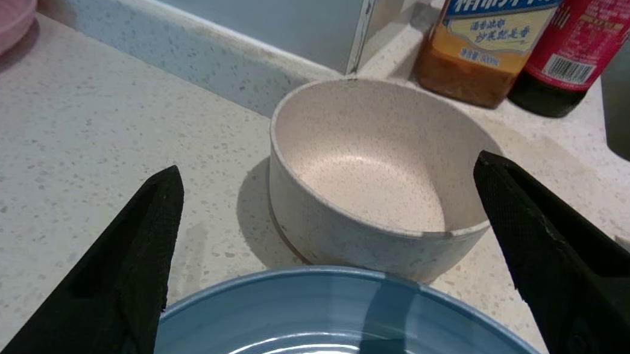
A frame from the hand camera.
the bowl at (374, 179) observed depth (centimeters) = 23.6
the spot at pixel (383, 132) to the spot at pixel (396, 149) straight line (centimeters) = 1.4
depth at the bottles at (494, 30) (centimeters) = 29.3
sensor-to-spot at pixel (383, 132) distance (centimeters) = 24.0
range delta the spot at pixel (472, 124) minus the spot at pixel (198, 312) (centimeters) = 7.1
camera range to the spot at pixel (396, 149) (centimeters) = 24.3
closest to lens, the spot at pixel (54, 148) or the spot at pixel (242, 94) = spot at pixel (54, 148)
